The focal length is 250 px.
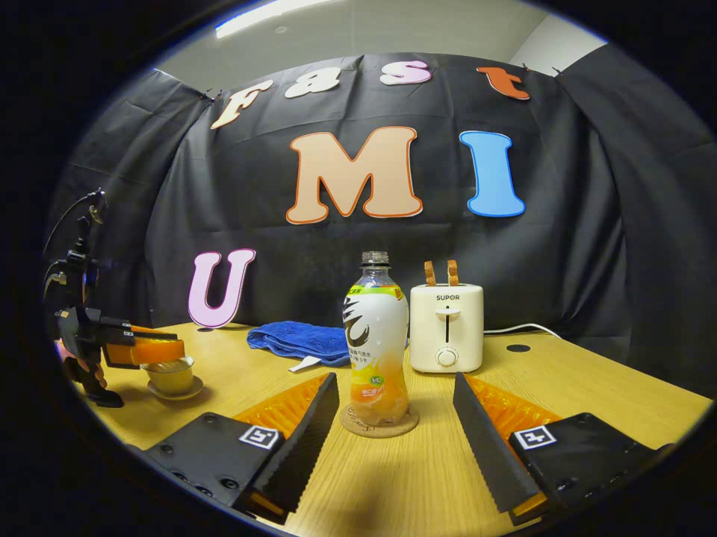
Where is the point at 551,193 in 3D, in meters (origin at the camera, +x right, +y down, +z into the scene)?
(0.644, -0.305, 0.591)

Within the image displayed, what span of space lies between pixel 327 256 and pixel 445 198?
0.392 meters

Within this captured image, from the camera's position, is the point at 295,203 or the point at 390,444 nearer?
the point at 390,444

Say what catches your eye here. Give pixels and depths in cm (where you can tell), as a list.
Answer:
- water bottle (376, 335)
- white toaster (447, 328): 35.4 cm
- teacup (171, 377)
- round cork coaster (379, 425): 21.0 cm

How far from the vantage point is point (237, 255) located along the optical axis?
787 millimetres

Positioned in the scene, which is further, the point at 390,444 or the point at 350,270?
the point at 350,270

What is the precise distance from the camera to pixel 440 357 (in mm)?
346

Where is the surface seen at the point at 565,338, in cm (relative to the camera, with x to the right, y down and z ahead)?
(61.7, 24.7, 49.9)

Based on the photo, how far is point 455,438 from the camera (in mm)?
178

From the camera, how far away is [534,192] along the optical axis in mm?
609

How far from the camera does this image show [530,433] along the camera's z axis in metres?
0.053

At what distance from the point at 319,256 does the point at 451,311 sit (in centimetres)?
45.8

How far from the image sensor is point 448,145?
0.625 m

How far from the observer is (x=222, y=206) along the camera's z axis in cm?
80.6

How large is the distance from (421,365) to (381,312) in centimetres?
23.2

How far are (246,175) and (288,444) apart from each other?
914 mm

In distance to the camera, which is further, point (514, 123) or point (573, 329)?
point (514, 123)

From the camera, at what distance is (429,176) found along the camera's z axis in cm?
63.4
